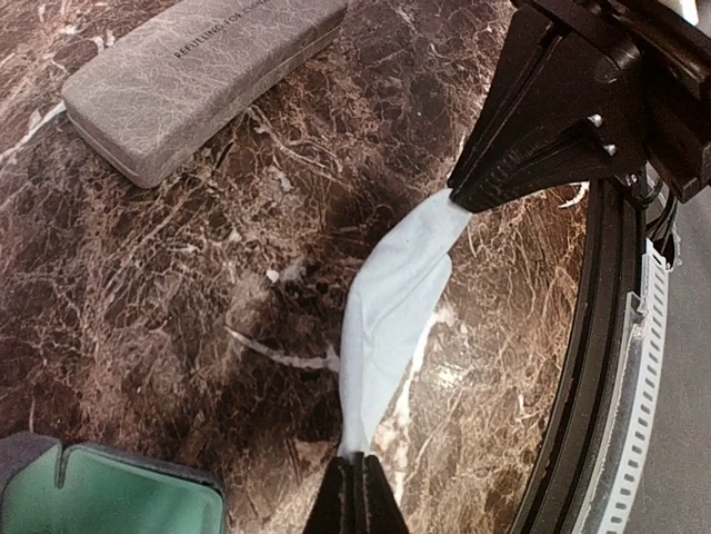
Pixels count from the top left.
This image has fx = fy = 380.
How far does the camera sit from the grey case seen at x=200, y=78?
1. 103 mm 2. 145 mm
2
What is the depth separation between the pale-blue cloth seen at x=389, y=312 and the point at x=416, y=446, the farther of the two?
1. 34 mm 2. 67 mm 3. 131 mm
1
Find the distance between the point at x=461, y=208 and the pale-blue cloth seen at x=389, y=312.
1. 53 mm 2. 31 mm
1
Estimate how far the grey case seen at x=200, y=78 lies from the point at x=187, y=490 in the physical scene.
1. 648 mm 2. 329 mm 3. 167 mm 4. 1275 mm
3
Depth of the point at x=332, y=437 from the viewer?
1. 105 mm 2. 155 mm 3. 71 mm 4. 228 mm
2
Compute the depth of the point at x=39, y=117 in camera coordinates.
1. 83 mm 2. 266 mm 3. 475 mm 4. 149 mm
4
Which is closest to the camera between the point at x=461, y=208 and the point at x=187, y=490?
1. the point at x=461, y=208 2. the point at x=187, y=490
2
